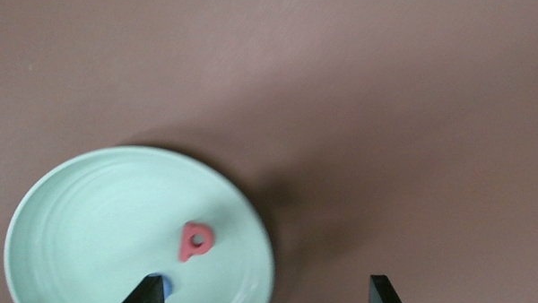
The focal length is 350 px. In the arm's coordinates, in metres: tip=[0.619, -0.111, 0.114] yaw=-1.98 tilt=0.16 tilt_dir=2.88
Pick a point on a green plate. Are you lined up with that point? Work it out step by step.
Green plate: pixel (96, 226)
Spot straight below the gripper: (272, 193)
Gap right in the picture: about -0.140 m
Gap up in the picture: about -0.021 m
Picture right, in the arm's axes = (cos(yaw), sin(yaw)) = (cos(-1.98), sin(-1.98)) = (-0.398, -0.917)
Picture up, in the arm's axes = (-sin(yaw), cos(yaw)) = (0.917, -0.398)
Move = gap right * picture right + gap up * picture up = -0.140 * (-0.398, -0.917) + (-0.021) * (0.917, -0.398) = (0.036, 0.137) m
Target = tip + move = (0.619, -0.111) + (0.036, 0.137) = (0.655, 0.026) m
Length of the move = sqrt(0.036^2 + 0.137^2) = 0.142 m
Lined up (within 0.02 m)? 0.142 >= 0.02, so no
